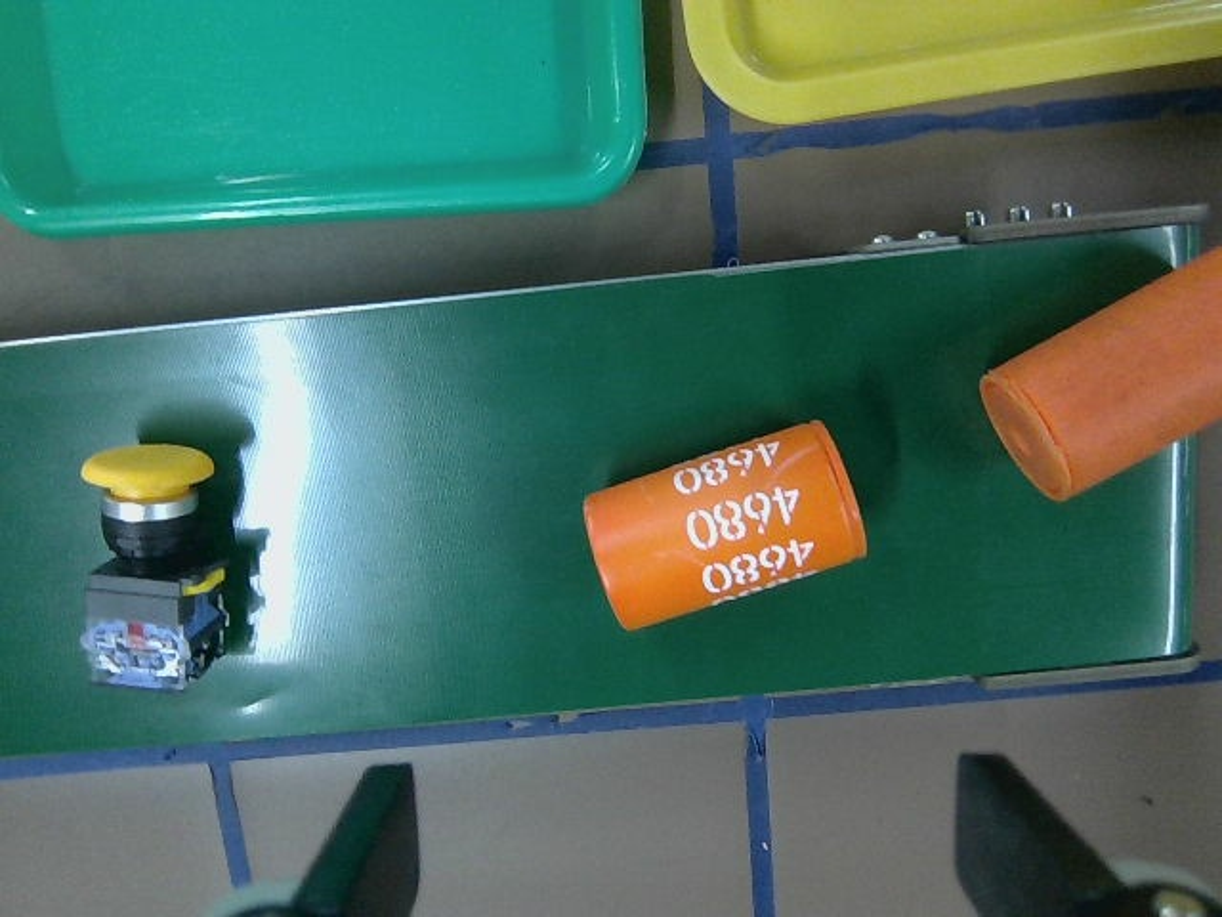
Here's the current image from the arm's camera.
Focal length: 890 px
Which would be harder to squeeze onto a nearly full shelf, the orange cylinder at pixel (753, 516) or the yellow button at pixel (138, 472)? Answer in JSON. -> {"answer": "the orange cylinder"}
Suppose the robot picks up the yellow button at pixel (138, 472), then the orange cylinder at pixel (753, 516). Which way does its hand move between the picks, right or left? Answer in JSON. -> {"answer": "right"}
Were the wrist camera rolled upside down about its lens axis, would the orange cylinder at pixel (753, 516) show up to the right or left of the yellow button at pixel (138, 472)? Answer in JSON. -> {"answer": "left"}
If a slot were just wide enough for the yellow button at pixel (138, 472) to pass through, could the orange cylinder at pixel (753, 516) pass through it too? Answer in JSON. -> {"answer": "no"}
